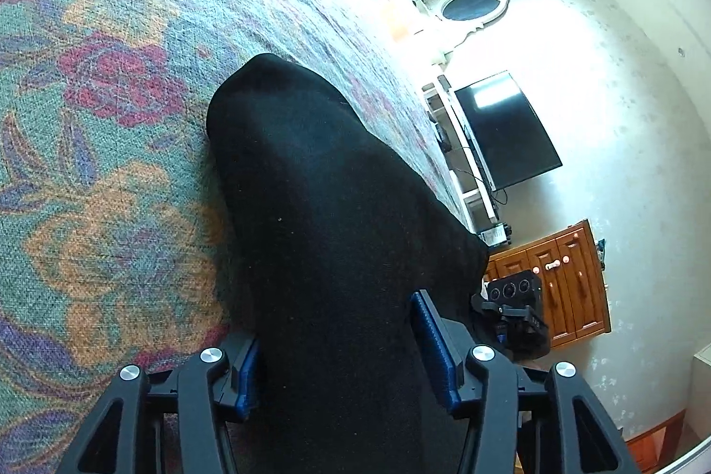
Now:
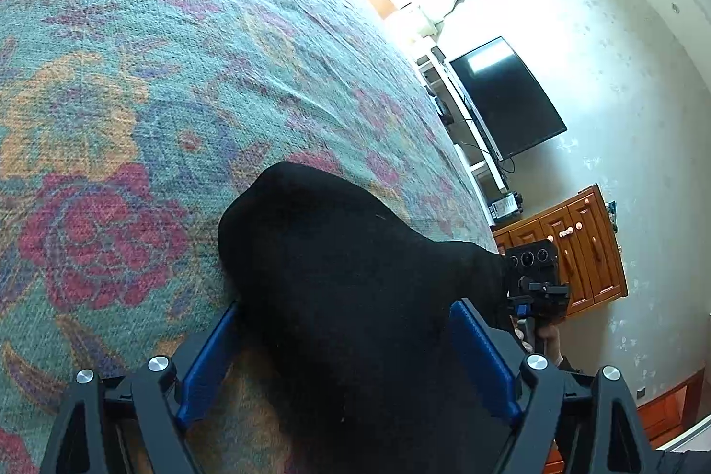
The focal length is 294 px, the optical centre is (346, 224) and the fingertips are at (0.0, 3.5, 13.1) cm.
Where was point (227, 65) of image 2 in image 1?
[242, 20]
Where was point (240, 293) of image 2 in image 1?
[214, 158]
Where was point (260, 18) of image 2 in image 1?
[276, 1]
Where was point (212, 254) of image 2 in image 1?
[199, 125]
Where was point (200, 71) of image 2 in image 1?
[221, 16]
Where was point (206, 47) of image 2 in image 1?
[228, 4]
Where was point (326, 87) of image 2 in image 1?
[323, 64]
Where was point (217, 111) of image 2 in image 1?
[228, 42]
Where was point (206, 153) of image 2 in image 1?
[213, 63]
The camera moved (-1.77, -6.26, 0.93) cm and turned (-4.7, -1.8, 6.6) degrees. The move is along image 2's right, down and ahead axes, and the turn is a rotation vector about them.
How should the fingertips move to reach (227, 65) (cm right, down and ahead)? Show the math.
In image 1: (242, 20)
Lens distortion: too large to triangulate
Estimated depth ≈ 16.1 cm
Right of the camera ≈ -7.8 cm
Down from the camera ≈ -10.4 cm
From the fingertips = (right, down, depth) − fingertips = (-7.8, -10.4, 16.1) − (0.0, 3.5, 13.1) = (-7.8, -13.9, 3.0) cm
Would closing now pinch that exact spot? no
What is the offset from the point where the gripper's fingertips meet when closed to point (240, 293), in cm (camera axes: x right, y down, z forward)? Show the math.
In image 1: (214, 158)
Lens distortion: too large to triangulate
Estimated depth ≈ 11.1 cm
Right of the camera ≈ -4.3 cm
Down from the camera ≈ 2.8 cm
From the fingertips = (right, down, depth) − fingertips = (-4.3, 2.8, 11.1) − (0.0, 3.5, 13.1) = (-4.3, -0.7, -2.0) cm
Would closing now pinch that exact spot? maybe
